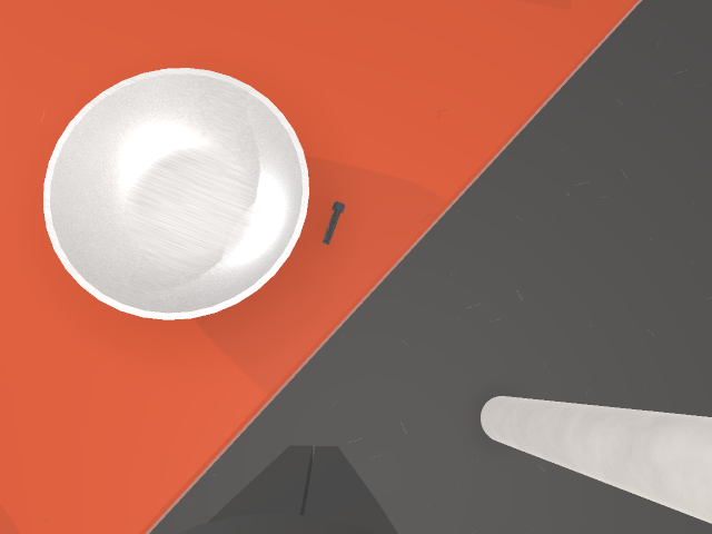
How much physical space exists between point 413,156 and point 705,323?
1172 mm

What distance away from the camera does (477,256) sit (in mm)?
1237

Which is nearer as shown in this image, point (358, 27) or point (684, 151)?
point (358, 27)

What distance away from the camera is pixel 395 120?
0.309 meters

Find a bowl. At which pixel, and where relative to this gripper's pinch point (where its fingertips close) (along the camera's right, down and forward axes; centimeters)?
(176, 194), offset (-7.8, -8.8, 13.4)

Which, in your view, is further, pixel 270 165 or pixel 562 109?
pixel 562 109

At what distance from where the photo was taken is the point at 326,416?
116.5 centimetres

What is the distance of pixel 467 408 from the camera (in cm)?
117.7

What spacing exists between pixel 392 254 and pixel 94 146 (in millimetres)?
153

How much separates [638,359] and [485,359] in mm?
316

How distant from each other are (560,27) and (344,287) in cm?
18.8

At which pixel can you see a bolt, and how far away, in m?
[333, 221], 0.293 m

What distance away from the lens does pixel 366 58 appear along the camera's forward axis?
315 mm

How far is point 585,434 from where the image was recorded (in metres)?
0.689

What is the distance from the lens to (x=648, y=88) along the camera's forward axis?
4.344ft

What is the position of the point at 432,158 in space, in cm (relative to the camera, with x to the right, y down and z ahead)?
(4.0, -5.7, 30.6)

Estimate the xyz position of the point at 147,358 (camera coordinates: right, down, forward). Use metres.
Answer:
(-0.100, 0.044, 0.282)

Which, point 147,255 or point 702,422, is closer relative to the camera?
point 147,255

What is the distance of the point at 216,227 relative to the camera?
11.45 inches
